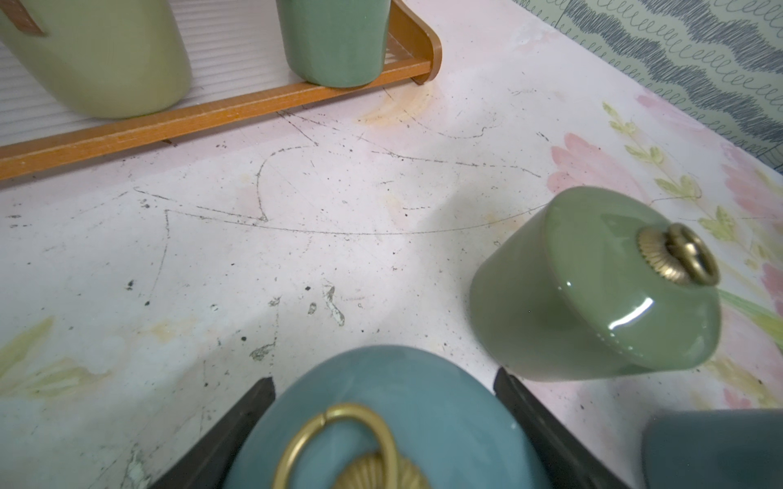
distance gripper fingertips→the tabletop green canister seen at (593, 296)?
80 mm

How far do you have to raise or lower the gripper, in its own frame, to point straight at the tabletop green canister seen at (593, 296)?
27 mm up

